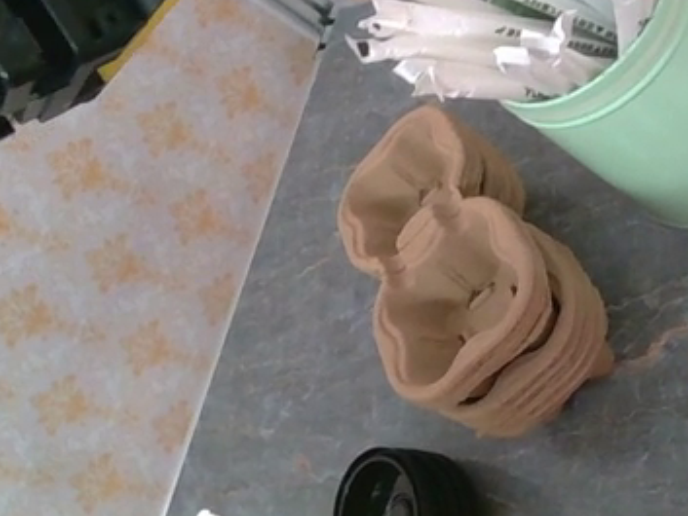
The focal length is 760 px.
The distance between the lens and the surface at column 69, row 472 is 774 millimetres.
Of the surface at column 170, row 285 and the surface at column 468, row 294, the camera is closer to the surface at column 468, row 294.
Relative to the camera, the surface at column 230, row 370 sits at a depth of 740 millimetres.
From the viewpoint of this photo, the surface at column 685, row 507 is 375 millimetres away.
Looking at the surface at column 355, row 485 and the surface at column 492, row 47, the camera sits closer to the surface at column 492, row 47.
The straight-line distance between the surface at column 685, row 507 and the surface at column 492, row 47 is 255 millimetres.
